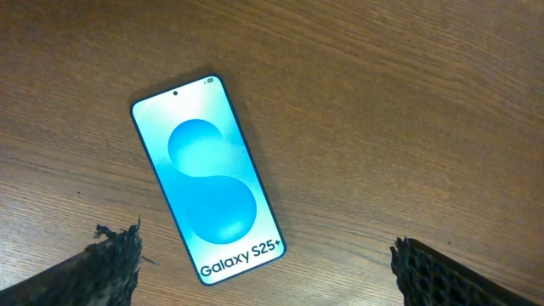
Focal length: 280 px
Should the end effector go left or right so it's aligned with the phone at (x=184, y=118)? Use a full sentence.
Aligning the TCP with the phone at (x=184, y=118) requires a shift to the left.
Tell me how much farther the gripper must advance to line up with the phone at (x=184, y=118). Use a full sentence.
For the fingertips to be even with the phone at (x=184, y=118), the arm must advance 0.135 metres.
